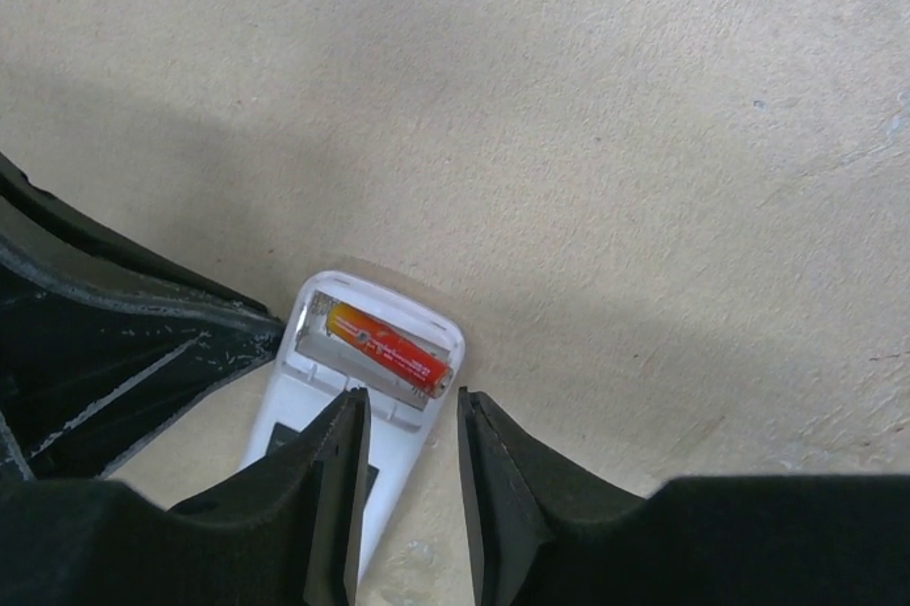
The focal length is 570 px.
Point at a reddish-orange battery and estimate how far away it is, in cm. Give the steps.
Position in the image: (366, 333)
Edge pixels: (329, 310), (445, 384)
Size in the image = sqrt((445 - 329)^2 + (384 - 310)^2) = 138 px
Real size ≈ 4.1 cm
Depth = focal length * real size / size in the image = 570 * 4.1 / 138 = 16.9 cm
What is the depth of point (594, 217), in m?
0.166
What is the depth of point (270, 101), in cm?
17.9
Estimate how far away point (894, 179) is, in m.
0.149
